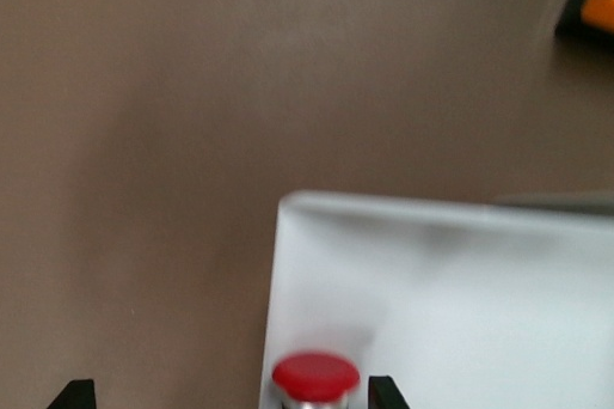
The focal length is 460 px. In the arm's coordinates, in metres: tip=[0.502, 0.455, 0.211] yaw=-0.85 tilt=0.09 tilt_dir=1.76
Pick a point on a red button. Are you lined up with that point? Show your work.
Red button: pixel (312, 377)
Where the gripper would land: (268, 272)
Offset right in the image ≈ 0.030 m
Offset up in the image ≈ -0.021 m
Image right, in the arm's axes = (cos(yaw), sin(yaw)) = (cos(-0.85), sin(-0.85)) = (0.660, -0.751)
Image up, in the arm's axes = (-sin(yaw), cos(yaw)) = (0.751, 0.660)
Move = offset right × image right + offset up × image up = 0.030 × (0.660, -0.751) + (-0.021) × (0.751, 0.660) = (0.004, -0.036) m
New position = tip + move = (0.502, 0.455) + (0.004, -0.036) = (0.506, 0.419) m
Distance to move = √(0.004² + (-0.036)²) = 0.036 m
Lined up (within 0.02 m)? 0.036 ≥ 0.02, so no
